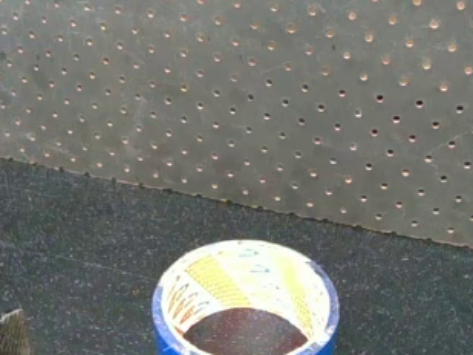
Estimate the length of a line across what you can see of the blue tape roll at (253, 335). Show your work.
Physical size ≈ 8.5 cm
Opposite edges: (156, 335), (335, 335)
Size in the image = 335 − 156 = 179 px
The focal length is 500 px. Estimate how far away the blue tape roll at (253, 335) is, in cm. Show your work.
Depth = focal length × physical size / size in the image = 500 × 8.5 / 179 = 23.7 cm
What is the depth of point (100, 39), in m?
0.377
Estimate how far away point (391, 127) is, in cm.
34.3
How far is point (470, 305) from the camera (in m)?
0.317
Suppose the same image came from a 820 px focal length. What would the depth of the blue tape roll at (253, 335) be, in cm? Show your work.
Depth = focal length × physical size / size in the image = 820 × 8.5 / 179 = 38.9 cm
